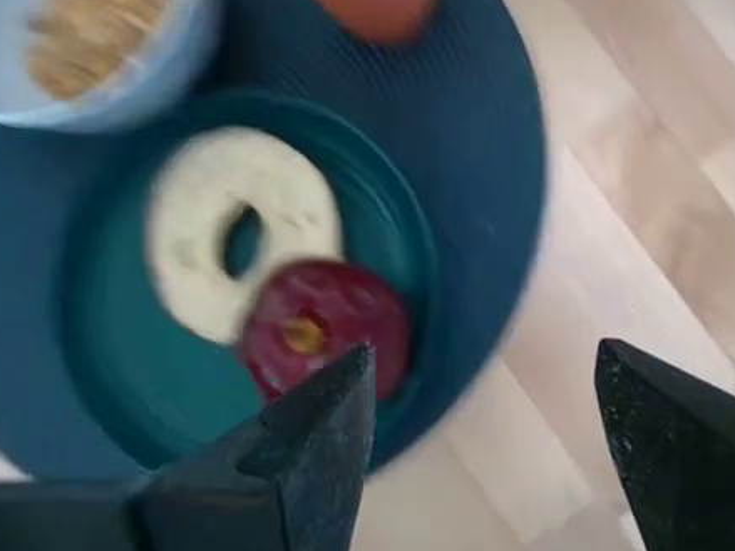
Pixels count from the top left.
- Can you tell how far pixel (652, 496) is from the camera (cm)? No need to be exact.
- Pixel (652, 496) lies at roughly 8 cm from the camera.
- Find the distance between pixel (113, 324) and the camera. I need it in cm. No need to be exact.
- Seen from the camera, pixel (113, 324) lies at a depth of 31 cm.
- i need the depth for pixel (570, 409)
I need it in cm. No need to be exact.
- From the lens, pixel (570, 409) is about 27 cm away.
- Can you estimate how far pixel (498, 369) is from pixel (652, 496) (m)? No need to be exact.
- The distance of pixel (652, 496) from pixel (498, 369) is about 0.20 m.
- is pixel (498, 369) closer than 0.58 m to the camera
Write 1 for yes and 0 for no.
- 1
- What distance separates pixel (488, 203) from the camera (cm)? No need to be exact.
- The distance between the lens and pixel (488, 203) is 28 cm.
